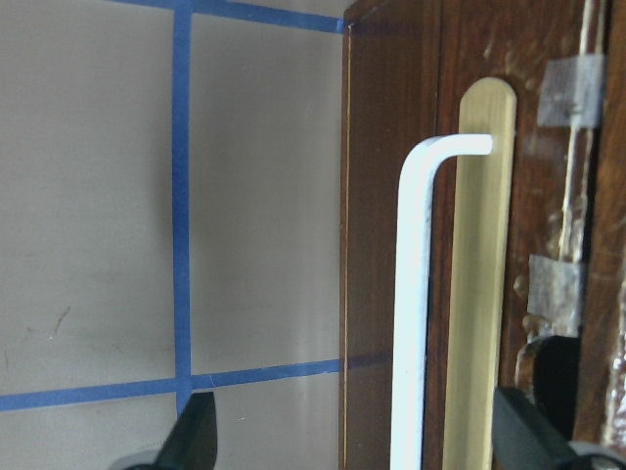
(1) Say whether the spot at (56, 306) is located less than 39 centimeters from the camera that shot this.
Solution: Yes
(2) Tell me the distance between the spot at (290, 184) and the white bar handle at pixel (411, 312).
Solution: ~16.1 centimeters
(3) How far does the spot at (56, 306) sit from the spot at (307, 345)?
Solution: ~16.5 centimeters
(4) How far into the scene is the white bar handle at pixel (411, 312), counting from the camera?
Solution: ~17.0 centimeters
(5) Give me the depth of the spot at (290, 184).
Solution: ~30.8 centimeters
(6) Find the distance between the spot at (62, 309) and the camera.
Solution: ~27.4 centimeters
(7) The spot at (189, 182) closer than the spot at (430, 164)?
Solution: No
